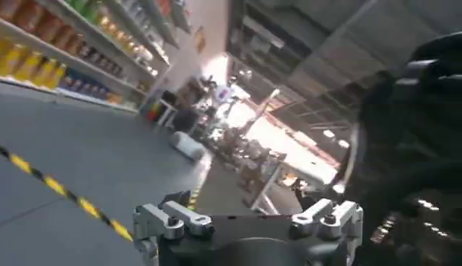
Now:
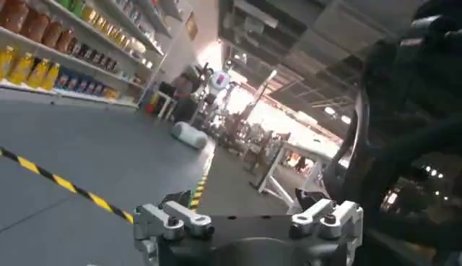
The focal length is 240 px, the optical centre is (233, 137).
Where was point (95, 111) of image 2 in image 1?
[96, 114]
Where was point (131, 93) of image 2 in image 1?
[134, 99]
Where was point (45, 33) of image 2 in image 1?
[56, 34]
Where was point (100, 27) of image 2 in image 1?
[111, 33]
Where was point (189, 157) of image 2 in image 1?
[184, 169]
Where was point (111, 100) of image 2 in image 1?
[113, 104]
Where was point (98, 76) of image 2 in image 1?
[103, 79]
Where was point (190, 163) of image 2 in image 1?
[185, 174]
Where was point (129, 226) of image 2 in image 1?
[116, 234]
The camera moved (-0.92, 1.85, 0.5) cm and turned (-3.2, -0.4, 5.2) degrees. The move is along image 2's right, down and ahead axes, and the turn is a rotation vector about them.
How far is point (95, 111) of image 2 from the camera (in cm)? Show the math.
Match in image 1: (96, 114)
Lens distortion: small
With the camera's turn undone = (96, 114) rotated by (3.2, 0.4, -5.2) degrees = (95, 113)
Disparity in y = 113 - 111 = 2 px, too small to triangulate
Estimated depth: about 285.1 cm
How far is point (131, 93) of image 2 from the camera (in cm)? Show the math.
Match in image 1: (134, 99)
Lens distortion: small
With the camera's turn undone = (134, 99) rotated by (3.2, 0.4, -5.2) degrees = (131, 94)
Disparity in y = 94 - 93 = 1 px, too small to triangulate
Estimated depth: about 415.0 cm
